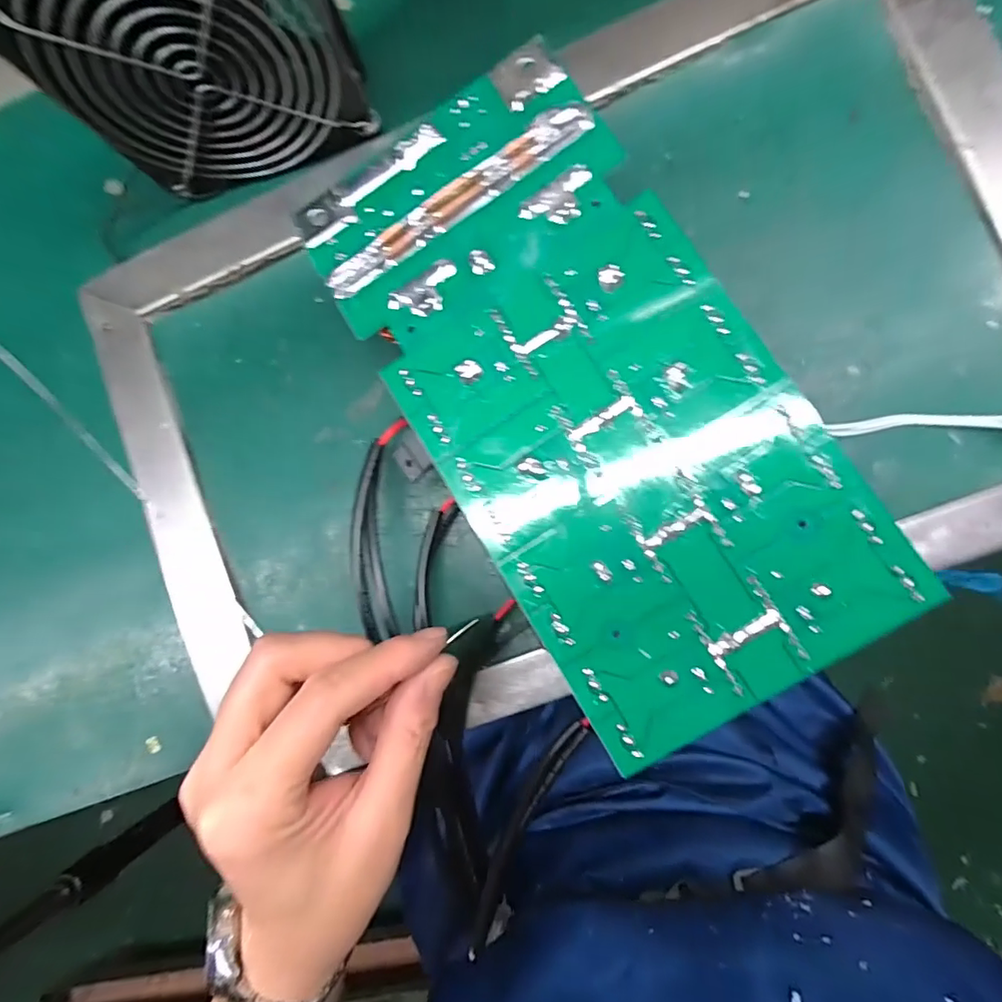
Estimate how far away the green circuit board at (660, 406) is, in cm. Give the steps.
Edges: (416, 124), (790, 689)
Actual size ≈ 26.1 cm
Size in pixels = √((790 - 416)² + (689 - 124)²) = 678 px
Focal length ≈ 520 px
Depth = focal length · actual size / size in pixels = 520 · 26.1 / 678 = 20.0 cm
